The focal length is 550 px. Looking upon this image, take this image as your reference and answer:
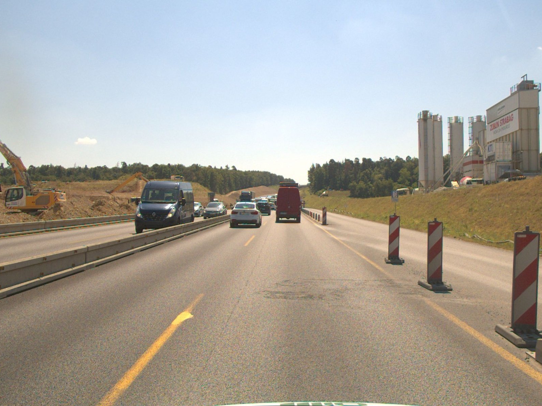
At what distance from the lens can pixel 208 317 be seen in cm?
733

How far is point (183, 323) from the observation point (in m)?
7.00

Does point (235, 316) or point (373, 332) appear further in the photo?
point (235, 316)

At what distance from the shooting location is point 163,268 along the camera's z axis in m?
12.7

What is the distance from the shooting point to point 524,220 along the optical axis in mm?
27689

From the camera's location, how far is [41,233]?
25.4 m

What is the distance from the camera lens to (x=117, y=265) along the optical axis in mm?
13145

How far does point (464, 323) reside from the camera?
701 cm

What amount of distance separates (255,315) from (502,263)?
9328mm

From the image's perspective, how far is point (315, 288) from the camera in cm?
989

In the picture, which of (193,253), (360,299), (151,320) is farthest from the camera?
(193,253)

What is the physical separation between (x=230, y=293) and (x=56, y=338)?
10.9 ft

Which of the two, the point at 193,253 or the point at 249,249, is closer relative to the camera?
the point at 193,253

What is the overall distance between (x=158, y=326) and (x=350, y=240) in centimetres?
1662

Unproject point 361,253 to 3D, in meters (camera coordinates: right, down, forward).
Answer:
(2.84, 1.49, 16.94)

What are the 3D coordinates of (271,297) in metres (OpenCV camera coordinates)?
(0.00, 1.47, 8.95)

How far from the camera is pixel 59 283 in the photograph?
1027 cm

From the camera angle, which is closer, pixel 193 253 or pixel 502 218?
pixel 193 253

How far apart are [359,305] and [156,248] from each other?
445 inches

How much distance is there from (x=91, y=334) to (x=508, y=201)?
3175 centimetres

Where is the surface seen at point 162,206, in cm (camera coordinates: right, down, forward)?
(-527, 17, 2677)

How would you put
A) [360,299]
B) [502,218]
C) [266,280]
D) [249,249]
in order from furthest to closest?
[502,218]
[249,249]
[266,280]
[360,299]

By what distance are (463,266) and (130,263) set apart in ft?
27.4
